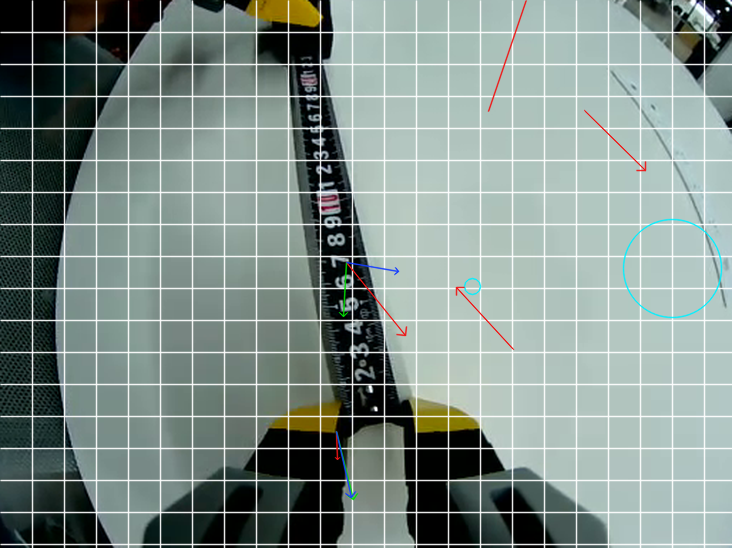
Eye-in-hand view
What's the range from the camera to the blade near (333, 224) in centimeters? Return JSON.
{"value_cm": 13.0}
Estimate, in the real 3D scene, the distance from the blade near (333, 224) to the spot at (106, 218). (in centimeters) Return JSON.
{"value_cm": 17.7}
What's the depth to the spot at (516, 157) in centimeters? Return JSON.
{"value_cm": 16.6}
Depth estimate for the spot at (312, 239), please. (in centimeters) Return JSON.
{"value_cm": 13.0}
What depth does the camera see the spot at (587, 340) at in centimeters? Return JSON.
{"value_cm": 13.6}
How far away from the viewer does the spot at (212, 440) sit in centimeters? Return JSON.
{"value_cm": 12.3}
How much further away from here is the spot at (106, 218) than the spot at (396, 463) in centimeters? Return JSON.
{"value_cm": 3.4}
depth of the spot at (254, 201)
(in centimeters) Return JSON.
{"value_cm": 15.7}
